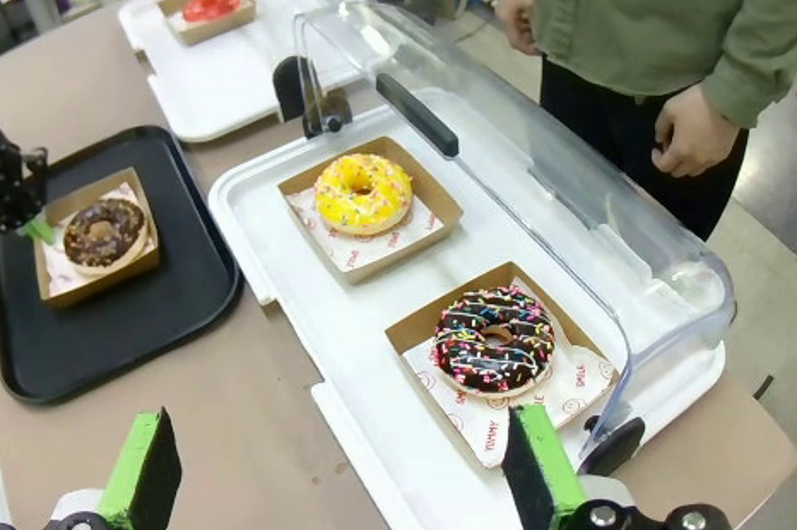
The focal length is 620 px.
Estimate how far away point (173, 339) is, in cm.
52.8
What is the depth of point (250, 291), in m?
0.568
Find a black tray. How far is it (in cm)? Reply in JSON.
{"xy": [59, 351], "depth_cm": 53.8}
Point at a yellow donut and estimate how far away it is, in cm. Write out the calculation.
Location: (363, 192)
Edge pixels: (317, 194), (411, 194)
Size in the image = 411 − 317 = 94 px
Actual size ≈ 9.0 cm
Distance = focal length × actual size / size in the image = 620 × 9.0 / 94 = 59.4 cm
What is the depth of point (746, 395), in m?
0.443
